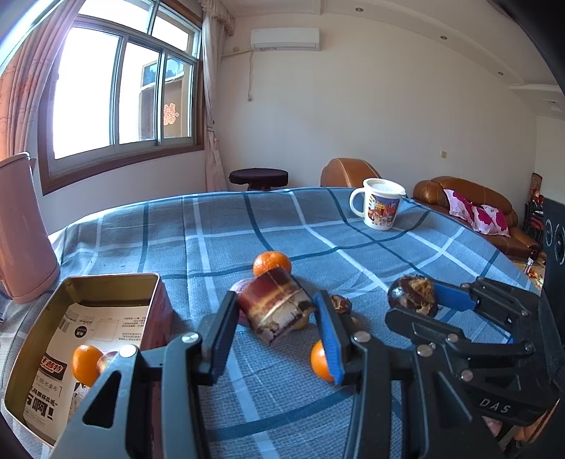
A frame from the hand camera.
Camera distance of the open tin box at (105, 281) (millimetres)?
roughly 189 mm

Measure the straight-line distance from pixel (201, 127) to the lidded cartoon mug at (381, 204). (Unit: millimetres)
roughly 2245 mm

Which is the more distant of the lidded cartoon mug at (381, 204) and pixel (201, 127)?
pixel (201, 127)

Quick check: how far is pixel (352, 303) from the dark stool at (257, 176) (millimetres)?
roughly 1901 mm

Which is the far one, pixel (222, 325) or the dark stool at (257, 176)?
the dark stool at (257, 176)

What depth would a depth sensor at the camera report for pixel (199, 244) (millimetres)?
roughly 344 mm

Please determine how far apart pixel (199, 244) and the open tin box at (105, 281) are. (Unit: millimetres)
roughly 175 mm

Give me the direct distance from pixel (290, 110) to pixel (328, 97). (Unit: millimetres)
roughly 469 mm

